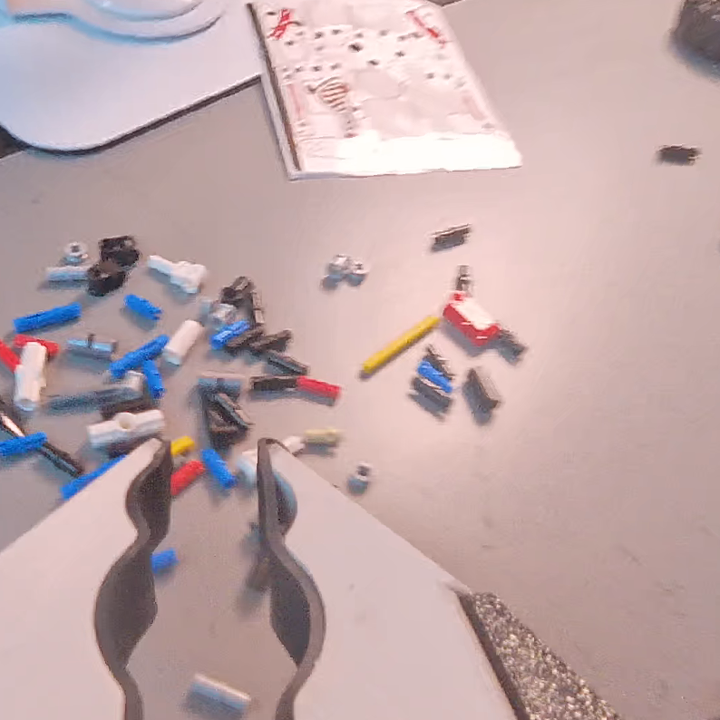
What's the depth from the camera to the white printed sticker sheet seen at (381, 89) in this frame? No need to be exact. approx. 15 in
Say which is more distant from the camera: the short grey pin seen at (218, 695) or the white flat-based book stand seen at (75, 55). the white flat-based book stand
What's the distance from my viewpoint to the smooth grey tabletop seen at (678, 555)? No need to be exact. approx. 10 in
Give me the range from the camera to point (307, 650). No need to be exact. approx. 3 in
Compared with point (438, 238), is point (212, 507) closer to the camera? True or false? true
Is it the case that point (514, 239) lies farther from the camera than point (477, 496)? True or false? true
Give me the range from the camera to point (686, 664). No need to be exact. approx. 9 in
